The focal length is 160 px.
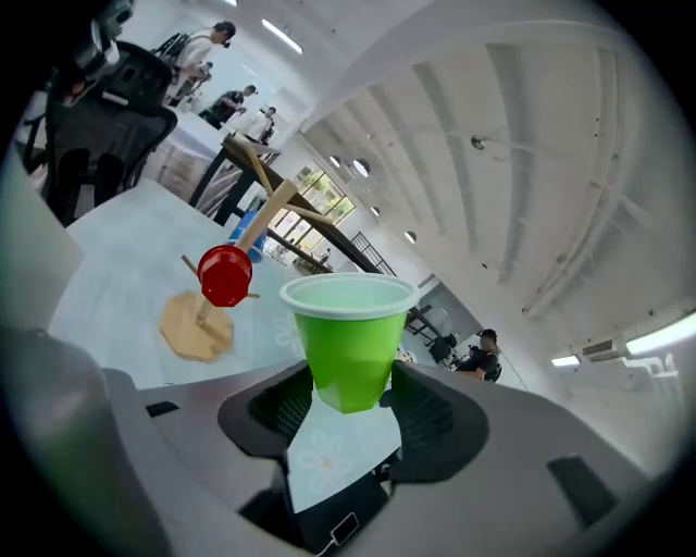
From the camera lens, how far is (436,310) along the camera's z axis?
5.26 meters

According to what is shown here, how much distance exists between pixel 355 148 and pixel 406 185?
2.08m

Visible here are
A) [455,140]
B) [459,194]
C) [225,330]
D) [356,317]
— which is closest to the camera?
[356,317]

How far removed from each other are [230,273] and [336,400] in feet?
0.49

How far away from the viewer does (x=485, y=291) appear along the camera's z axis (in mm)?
4395

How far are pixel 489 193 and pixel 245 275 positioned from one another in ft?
14.17

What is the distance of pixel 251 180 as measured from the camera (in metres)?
0.57

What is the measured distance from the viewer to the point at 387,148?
382.9 cm

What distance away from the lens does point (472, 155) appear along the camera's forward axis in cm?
228.2

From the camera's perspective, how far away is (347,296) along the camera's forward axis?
10.6 centimetres

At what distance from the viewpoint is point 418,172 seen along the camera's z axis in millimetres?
3984

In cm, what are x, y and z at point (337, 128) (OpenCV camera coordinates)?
(-47.2, -471.6, 402.2)

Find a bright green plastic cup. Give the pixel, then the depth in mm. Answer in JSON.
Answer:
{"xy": [348, 338], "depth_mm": 72}

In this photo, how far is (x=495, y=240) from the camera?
3492 mm

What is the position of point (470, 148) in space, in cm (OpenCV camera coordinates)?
(222.2, -250.4, 220.4)

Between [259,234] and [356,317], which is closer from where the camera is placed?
[356,317]

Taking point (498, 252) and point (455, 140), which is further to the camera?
point (498, 252)

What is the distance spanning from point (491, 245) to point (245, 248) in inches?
214.03
